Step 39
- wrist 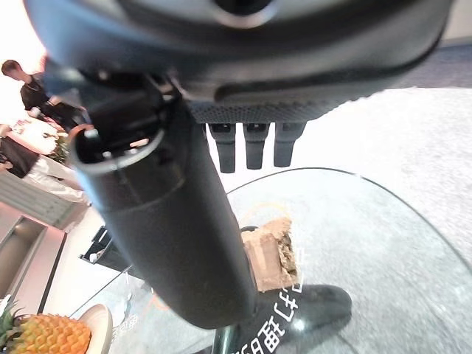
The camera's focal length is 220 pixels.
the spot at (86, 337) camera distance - 431 mm
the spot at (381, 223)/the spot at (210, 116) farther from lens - the spot at (381, 223)
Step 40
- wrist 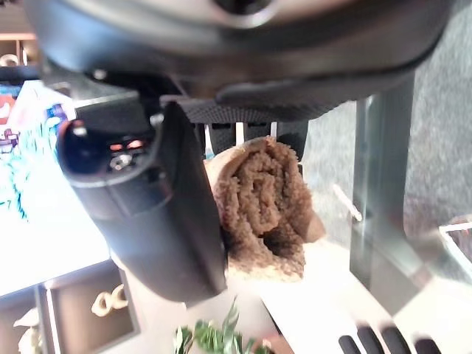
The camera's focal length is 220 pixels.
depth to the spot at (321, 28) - 43 mm
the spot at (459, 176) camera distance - 229 mm
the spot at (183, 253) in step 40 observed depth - 77 mm
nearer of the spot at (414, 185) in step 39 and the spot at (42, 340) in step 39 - the spot at (42, 340) in step 39
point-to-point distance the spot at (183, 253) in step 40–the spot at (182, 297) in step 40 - 31 mm
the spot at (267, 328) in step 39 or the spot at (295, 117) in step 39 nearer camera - the spot at (295, 117) in step 39
